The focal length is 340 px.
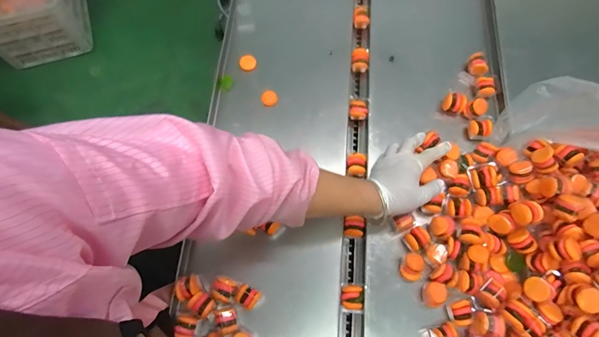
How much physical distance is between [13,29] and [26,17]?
0.221 ft

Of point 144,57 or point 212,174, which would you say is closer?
point 212,174

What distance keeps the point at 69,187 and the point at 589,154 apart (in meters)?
0.636

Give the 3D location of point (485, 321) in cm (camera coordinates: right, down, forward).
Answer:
(23.9, 19.6, 44.2)

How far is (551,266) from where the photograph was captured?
46.0cm

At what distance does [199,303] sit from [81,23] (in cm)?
158.0

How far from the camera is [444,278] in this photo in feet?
1.574

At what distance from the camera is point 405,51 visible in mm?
1063

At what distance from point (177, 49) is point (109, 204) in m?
1.589

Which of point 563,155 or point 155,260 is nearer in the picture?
point 563,155

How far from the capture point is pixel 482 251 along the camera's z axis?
0.481 metres

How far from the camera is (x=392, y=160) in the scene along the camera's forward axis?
510 mm

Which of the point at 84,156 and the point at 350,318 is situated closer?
the point at 84,156

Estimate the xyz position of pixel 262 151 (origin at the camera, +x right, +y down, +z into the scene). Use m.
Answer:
(-0.042, -0.019, 0.388)

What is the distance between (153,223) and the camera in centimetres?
29.0

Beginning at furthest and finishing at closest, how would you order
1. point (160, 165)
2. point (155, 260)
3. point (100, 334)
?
point (155, 260) → point (160, 165) → point (100, 334)

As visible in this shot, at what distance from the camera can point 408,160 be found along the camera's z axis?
0.492 meters

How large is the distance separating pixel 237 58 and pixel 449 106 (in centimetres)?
37.8

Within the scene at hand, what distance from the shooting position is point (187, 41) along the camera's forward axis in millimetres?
1622

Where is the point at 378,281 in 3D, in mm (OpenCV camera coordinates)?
(114, 164, 500)

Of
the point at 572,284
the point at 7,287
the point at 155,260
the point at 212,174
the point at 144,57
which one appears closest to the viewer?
the point at 7,287

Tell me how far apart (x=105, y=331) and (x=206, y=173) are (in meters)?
0.153

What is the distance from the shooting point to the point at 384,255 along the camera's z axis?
51.4 cm
